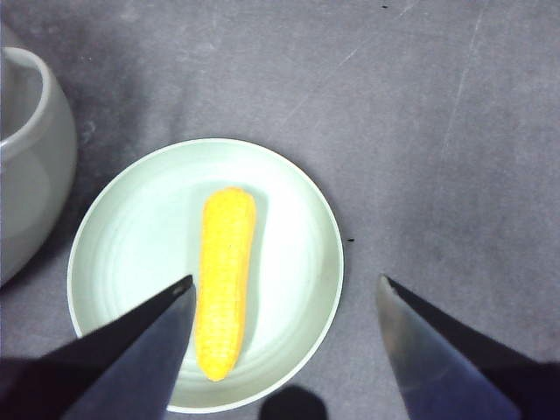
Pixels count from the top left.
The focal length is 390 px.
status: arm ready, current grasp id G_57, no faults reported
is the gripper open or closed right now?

the gripper is open, with a gap between its two fingers.

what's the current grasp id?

the current grasp id is G_57.

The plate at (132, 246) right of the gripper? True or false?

False

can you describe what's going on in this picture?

a pale green plate with a long yellow item on it, which looks like a toy corn cob, sits on a dark grey surface. part of a grey, rounded container shows at the left edge. two blurry dark gripper fingers reach in from the bottom.

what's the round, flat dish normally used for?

serving or holding food

